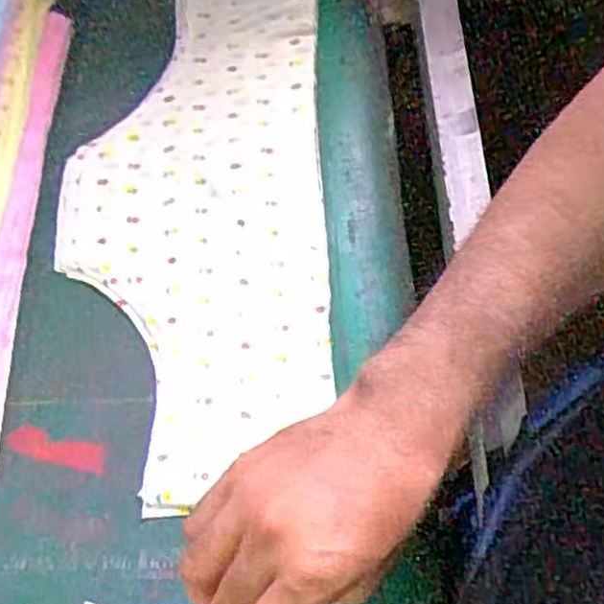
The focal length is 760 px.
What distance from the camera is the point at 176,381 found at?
0.502m

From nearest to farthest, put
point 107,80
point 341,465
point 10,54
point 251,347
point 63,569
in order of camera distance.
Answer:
point 341,465, point 63,569, point 251,347, point 10,54, point 107,80

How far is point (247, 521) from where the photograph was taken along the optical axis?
332mm

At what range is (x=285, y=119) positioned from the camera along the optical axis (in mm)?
606

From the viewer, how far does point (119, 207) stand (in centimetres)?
57.9

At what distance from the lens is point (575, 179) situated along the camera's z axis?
38.7 cm

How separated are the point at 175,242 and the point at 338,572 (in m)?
0.310

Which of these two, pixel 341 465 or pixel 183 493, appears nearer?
pixel 341 465

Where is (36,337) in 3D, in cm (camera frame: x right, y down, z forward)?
(-19.3, 2.6, 54.5)

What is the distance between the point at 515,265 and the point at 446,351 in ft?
0.181

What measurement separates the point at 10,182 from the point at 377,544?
1.294ft

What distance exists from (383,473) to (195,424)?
17.8 cm

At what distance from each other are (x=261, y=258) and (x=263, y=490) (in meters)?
0.239

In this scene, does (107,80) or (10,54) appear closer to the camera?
(10,54)

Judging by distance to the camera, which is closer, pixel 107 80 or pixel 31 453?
pixel 31 453

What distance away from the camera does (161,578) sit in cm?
44.8

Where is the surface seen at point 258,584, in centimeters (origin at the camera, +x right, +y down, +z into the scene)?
(-1.9, 12.2, 32.6)

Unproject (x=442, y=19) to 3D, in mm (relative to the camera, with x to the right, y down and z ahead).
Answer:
(125, -251, 682)

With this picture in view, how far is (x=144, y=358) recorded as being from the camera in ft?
1.718

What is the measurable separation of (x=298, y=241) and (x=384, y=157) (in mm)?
107

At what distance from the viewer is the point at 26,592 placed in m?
0.453

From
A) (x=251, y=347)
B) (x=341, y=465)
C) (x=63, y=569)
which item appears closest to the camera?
(x=341, y=465)

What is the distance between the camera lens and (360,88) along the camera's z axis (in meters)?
0.622
